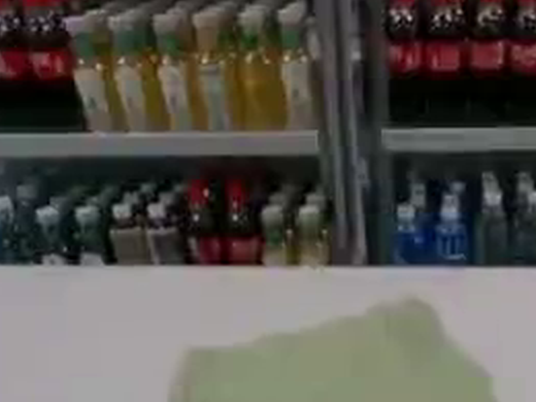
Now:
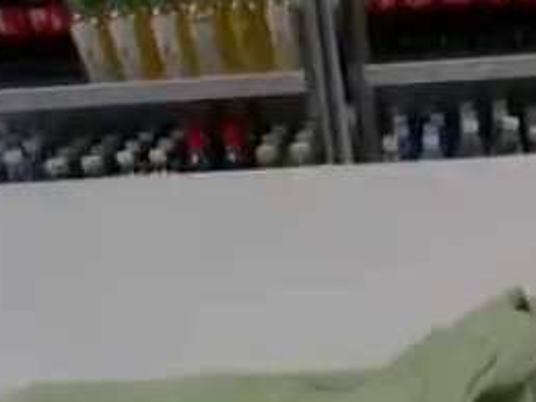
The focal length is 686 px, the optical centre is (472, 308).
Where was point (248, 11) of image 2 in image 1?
[263, 66]
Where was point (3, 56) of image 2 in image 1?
[0, 100]
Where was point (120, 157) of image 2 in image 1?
[117, 211]
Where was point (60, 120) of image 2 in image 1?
[57, 164]
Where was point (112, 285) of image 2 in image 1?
out of view
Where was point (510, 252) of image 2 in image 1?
out of view
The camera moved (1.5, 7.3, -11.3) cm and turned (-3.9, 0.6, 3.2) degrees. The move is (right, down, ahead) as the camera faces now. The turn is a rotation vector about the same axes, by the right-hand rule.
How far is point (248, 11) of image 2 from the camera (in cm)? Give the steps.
In image 1: (263, 66)
Lens distortion: small
With the camera's turn undone = (263, 66) rotated by (3.9, -0.6, -3.2) degrees = (235, 24)
Shift in x = 235 - 248 = -13 px
Pixels from centre = 235 - 472 = -237 px
Depth = (focal length * move right - pixels from centre * move ahead) / shift = (686 * 1.5 - (-237) * (-11.3)) / (-13) = (1029 - 2678.1) / (-13) = -1649.1 / (-13) = 126.9 cm
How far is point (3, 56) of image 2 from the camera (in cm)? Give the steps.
In image 1: (0, 100)
Lens distortion: too large to triangulate
Depth by eye ≈ 129.5 cm
